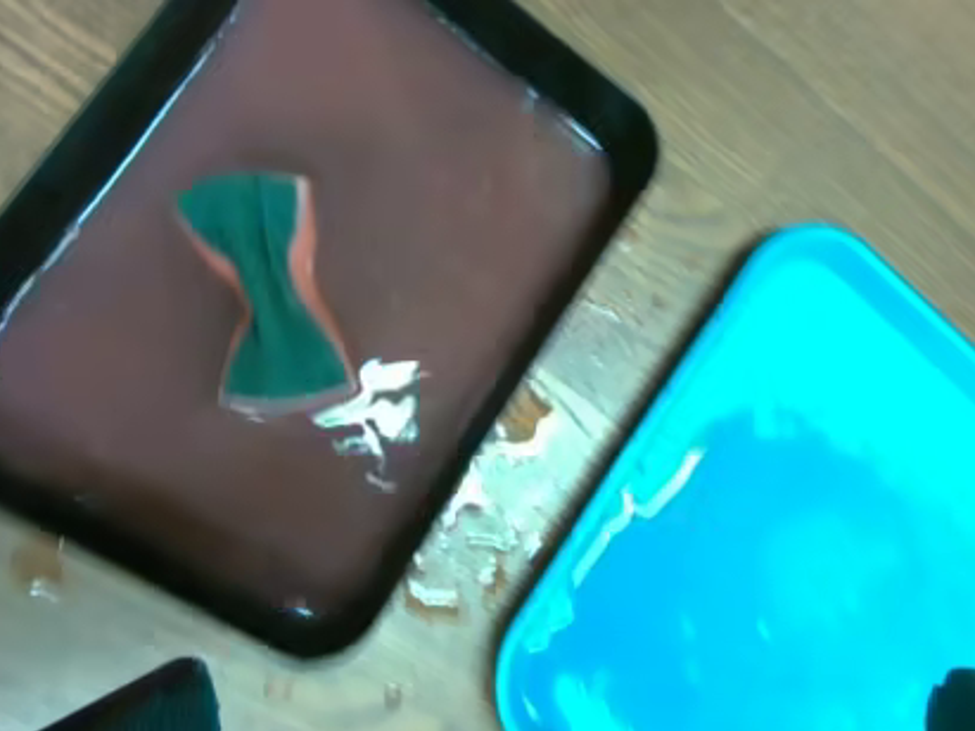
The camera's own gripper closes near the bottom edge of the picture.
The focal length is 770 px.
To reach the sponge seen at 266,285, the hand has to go left.
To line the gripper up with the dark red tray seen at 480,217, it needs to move 4.2 centimeters left.
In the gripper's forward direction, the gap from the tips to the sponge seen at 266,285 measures 22.0 centimeters.
